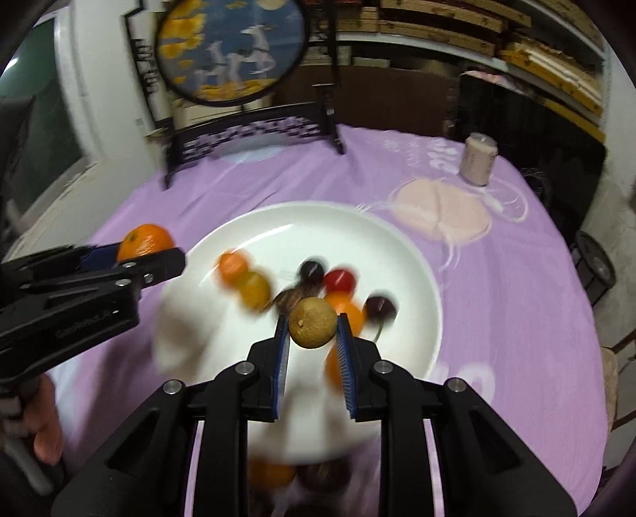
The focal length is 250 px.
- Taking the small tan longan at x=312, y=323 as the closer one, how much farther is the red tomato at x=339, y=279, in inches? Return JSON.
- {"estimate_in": 4.1}
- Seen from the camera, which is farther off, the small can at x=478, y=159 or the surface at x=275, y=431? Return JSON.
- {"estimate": "small can at x=478, y=159"}
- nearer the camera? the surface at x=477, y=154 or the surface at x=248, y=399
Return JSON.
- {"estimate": "surface at x=248, y=399"}
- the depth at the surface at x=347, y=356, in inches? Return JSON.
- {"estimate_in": 3.4}
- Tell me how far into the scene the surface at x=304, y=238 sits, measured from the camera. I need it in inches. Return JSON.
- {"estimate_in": 10.9}
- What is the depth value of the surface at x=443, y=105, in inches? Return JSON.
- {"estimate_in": 32.1}
